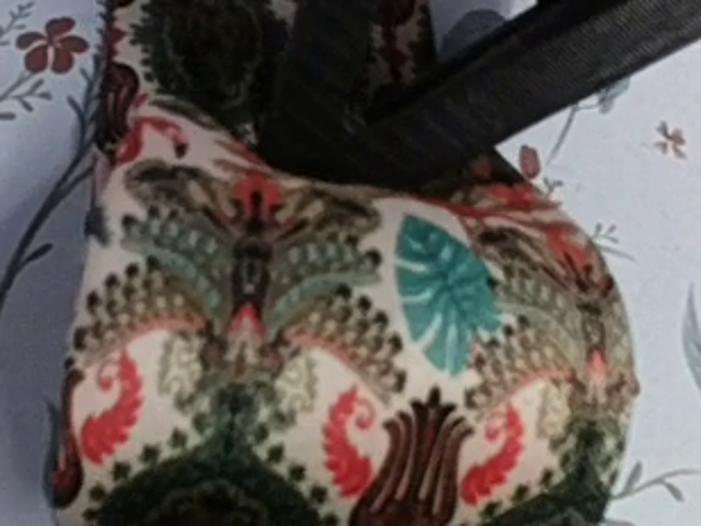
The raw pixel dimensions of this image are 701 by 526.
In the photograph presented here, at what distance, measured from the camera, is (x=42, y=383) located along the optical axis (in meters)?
0.11

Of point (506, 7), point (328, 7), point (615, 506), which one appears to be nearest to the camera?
point (328, 7)

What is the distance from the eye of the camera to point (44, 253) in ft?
0.39

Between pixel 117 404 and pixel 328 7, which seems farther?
pixel 328 7

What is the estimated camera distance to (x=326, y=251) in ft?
0.24

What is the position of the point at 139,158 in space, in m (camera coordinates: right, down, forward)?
(-0.022, -0.011, 0.077)

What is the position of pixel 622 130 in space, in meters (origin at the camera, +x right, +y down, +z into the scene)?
(0.064, -0.030, 0.173)

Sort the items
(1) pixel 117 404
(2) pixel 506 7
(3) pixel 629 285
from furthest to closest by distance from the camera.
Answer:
(2) pixel 506 7 → (3) pixel 629 285 → (1) pixel 117 404

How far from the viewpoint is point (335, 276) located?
0.07 meters

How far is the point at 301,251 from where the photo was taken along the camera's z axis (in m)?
0.07

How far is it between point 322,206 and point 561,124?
0.10 m

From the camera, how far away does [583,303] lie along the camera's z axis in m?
0.09

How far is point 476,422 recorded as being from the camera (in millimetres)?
75

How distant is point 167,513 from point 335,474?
0.057 ft

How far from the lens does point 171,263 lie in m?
0.07

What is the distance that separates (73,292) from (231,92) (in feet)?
0.15

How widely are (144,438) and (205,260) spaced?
0.057 ft

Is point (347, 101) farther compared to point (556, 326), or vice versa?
point (347, 101)

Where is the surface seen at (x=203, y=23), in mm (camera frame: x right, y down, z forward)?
(-28, -45, 139)

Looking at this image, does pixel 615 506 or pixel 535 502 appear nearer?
pixel 535 502

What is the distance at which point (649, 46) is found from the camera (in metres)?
0.09

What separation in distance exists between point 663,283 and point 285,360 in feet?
0.37
